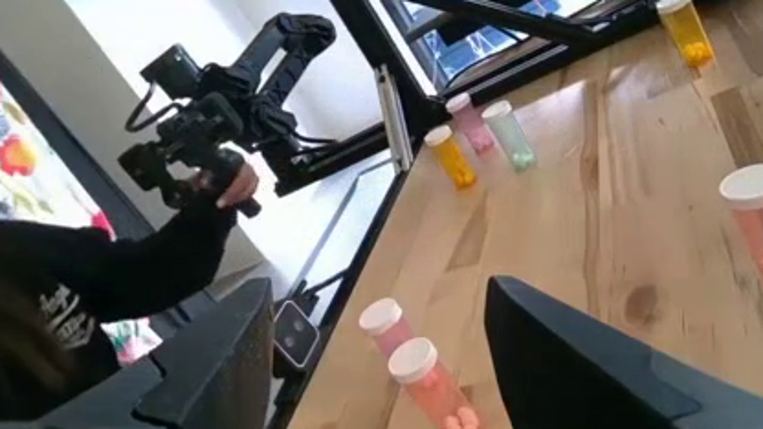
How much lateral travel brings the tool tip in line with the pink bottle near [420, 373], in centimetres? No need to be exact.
right by 3 centimetres

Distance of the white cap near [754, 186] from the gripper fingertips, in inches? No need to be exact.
9 inches

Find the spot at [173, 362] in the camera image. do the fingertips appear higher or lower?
higher

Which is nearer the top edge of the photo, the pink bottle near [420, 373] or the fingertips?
the fingertips

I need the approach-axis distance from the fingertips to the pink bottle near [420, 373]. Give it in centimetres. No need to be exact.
16 centimetres

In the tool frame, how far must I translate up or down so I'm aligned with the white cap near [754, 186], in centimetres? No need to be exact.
down by 3 centimetres

